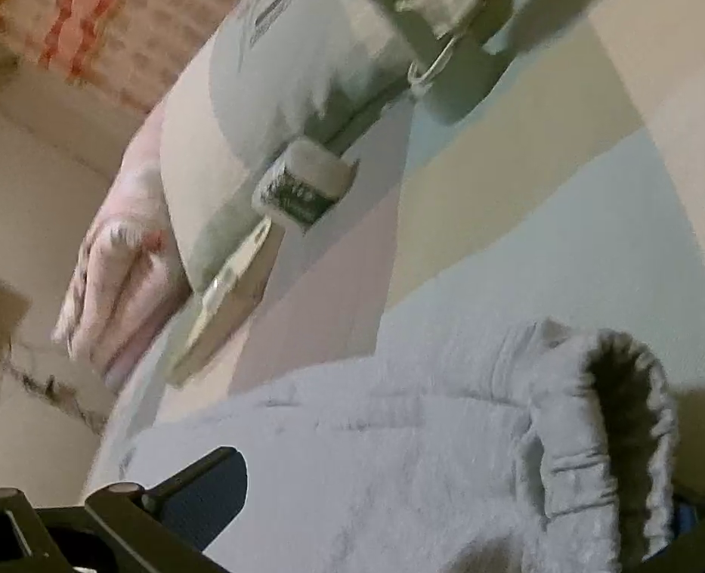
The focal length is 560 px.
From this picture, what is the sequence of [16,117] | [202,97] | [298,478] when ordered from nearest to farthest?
1. [298,478]
2. [202,97]
3. [16,117]

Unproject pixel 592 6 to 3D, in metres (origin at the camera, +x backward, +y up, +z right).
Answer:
(-0.289, 0.174, 0.138)

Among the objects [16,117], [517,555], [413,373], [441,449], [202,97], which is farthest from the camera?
[16,117]

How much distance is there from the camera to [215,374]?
22.92 inches

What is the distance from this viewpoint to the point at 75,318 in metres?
1.377

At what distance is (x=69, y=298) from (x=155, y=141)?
0.551m

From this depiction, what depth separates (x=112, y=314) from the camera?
129.9 cm

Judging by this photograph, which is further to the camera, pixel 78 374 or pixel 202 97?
pixel 78 374

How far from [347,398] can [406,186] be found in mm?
167

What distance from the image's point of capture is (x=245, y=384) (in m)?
0.469

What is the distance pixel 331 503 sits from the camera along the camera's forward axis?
246 mm

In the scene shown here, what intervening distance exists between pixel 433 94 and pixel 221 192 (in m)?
0.411

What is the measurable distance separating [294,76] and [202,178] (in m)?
0.242

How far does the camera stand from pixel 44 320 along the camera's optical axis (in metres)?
2.180

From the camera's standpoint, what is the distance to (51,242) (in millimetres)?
2366

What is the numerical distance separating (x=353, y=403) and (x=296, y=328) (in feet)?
0.544

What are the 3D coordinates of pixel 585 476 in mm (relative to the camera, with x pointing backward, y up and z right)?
(-96, -36, 44)

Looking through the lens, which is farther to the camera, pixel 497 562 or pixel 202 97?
pixel 202 97

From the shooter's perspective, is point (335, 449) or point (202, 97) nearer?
point (335, 449)

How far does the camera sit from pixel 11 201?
232.3cm

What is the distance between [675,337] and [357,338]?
8.12 inches

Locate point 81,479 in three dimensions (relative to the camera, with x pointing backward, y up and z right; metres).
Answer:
(-1.954, -0.730, -1.098)

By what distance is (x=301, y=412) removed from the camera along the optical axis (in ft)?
1.035
